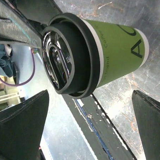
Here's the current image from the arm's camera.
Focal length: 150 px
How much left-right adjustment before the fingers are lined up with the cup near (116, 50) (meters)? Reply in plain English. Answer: Lining my fingers up with the cup near (116, 50) takes a sideways move of 0.026 meters to the right.
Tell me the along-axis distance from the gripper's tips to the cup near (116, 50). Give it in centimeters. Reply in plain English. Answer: The gripper's remaining advance to be level with the cup near (116, 50) is 3.5 centimeters.
